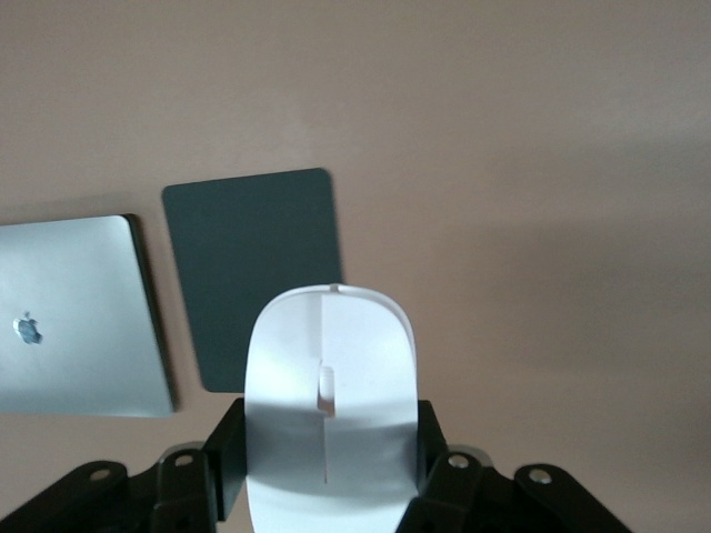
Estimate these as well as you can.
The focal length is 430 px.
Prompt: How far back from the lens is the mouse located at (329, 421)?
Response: 134 mm.

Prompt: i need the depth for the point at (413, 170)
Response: 341 mm.

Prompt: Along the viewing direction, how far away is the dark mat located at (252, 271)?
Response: 390 mm.

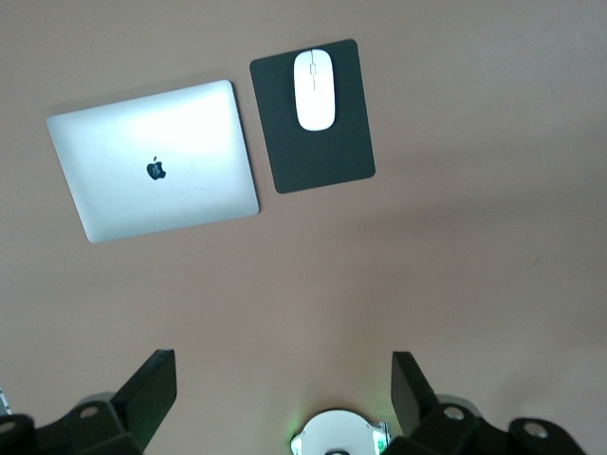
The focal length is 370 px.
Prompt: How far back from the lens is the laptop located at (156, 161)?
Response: 589 mm.

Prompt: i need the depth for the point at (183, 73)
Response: 559 mm.

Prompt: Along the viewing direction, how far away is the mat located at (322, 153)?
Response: 586 mm.

